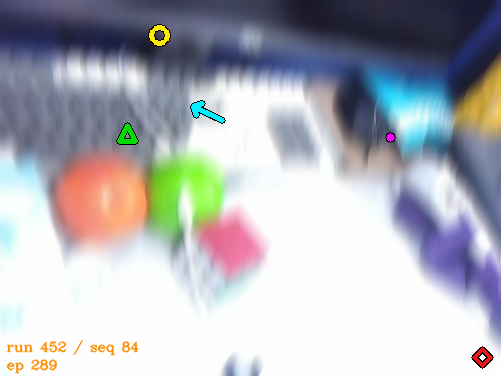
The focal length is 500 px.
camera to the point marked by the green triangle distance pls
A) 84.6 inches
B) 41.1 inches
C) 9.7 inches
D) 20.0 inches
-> D) 20.0 inches
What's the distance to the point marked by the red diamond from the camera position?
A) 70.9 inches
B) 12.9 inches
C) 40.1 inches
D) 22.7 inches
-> D) 22.7 inches
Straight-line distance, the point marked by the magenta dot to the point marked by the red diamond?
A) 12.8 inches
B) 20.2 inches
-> A) 12.8 inches
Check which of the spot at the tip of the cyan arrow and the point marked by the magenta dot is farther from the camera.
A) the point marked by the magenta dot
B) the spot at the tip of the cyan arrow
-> A) the point marked by the magenta dot
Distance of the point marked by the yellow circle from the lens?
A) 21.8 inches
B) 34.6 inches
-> A) 21.8 inches
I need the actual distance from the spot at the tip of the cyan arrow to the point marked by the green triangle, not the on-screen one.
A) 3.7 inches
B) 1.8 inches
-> A) 3.7 inches
